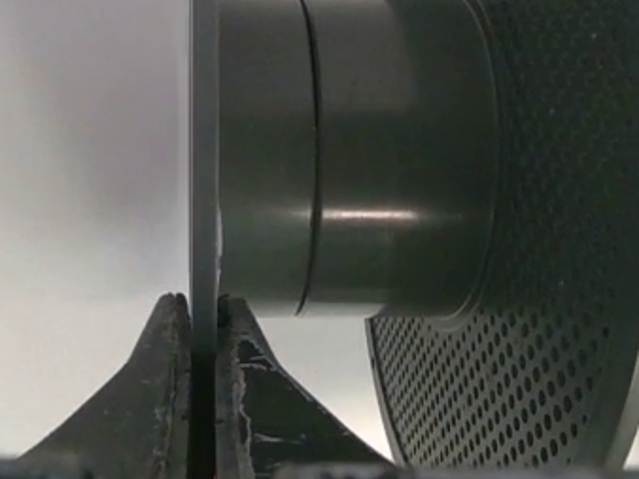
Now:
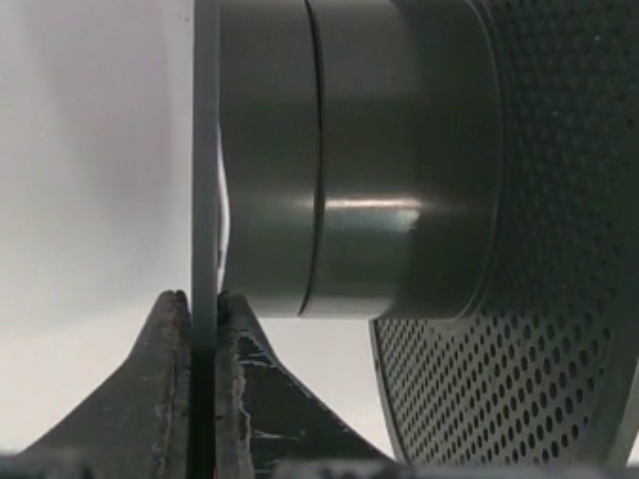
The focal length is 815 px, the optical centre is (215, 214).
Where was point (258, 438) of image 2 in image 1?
on the gripper
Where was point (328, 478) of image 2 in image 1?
on the gripper
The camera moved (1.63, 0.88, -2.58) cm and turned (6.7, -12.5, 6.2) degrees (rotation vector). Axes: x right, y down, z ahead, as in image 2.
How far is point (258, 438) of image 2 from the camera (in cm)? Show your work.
Same point in image 1: it moves with the camera, so can't triangulate
Estimated depth ≈ 8.2 cm
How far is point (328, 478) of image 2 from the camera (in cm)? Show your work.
Same point in image 1: it moves with the camera, so can't triangulate
Estimated depth ≈ 3.4 cm
